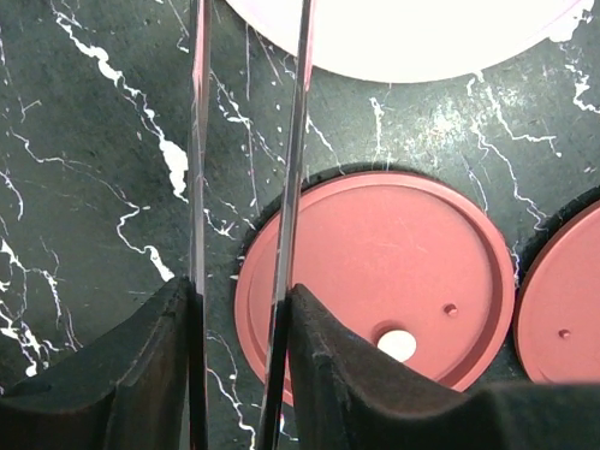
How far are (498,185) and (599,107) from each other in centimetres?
5.8

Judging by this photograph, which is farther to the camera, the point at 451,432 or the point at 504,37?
the point at 504,37

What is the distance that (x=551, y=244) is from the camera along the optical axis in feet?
0.916

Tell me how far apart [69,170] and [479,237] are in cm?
21.0

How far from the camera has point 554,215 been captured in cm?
28.3

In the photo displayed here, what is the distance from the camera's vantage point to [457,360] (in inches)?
11.91

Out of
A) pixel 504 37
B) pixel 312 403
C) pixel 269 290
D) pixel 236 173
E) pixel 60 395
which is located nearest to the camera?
pixel 60 395

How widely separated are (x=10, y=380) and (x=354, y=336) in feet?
0.868

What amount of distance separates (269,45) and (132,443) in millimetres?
203

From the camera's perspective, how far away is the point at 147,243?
10.42 inches

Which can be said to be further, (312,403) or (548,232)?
(548,232)

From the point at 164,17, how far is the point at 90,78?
4.5 centimetres

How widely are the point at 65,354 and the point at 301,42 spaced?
0.689 feet

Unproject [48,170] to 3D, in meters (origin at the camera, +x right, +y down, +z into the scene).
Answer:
(-0.125, -0.027, 0.246)

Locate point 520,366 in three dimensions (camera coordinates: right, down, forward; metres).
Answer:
(0.127, 0.082, 0.315)

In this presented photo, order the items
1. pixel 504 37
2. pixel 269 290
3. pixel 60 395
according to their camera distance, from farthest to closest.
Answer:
pixel 269 290
pixel 504 37
pixel 60 395

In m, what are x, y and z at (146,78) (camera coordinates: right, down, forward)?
(-0.072, -0.068, 0.237)

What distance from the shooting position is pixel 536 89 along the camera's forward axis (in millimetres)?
259

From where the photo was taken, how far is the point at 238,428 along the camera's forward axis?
311 millimetres

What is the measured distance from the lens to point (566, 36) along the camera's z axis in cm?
25.2

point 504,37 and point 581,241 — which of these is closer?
point 504,37

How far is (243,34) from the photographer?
0.235 m

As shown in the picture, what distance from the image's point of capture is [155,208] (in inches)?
10.18
